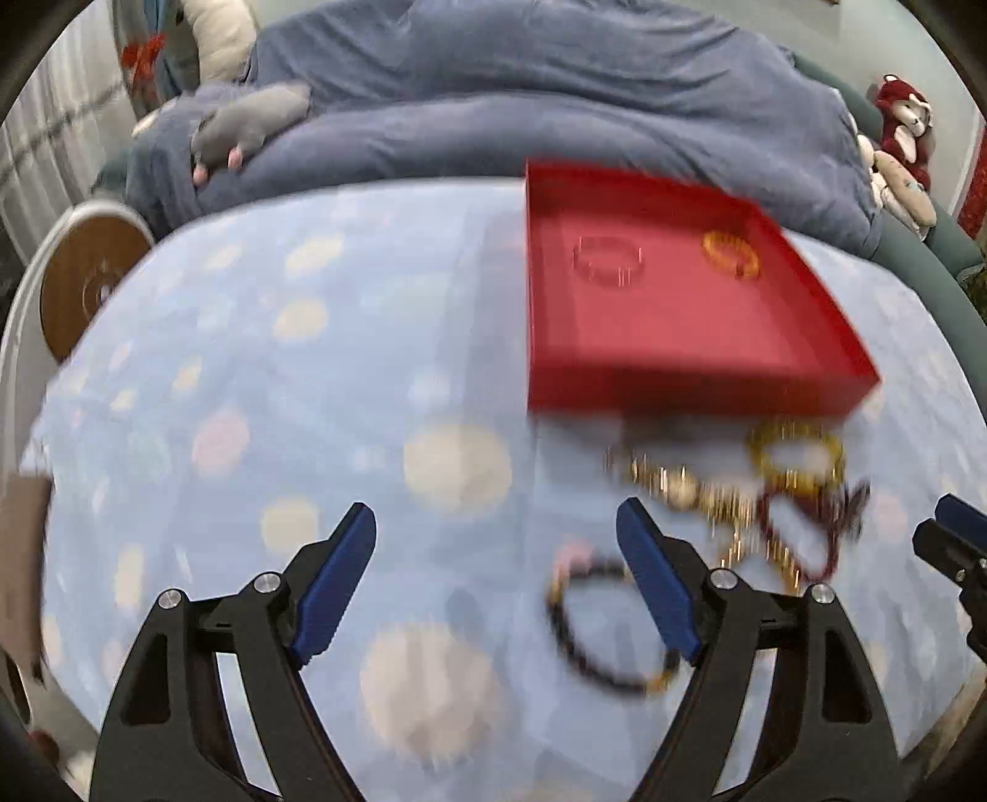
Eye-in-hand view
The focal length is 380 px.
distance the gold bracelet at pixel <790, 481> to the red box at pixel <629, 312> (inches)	6.1
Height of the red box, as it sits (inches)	2.0
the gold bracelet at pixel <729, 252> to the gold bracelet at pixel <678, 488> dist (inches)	10.7
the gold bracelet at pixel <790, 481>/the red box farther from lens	red box
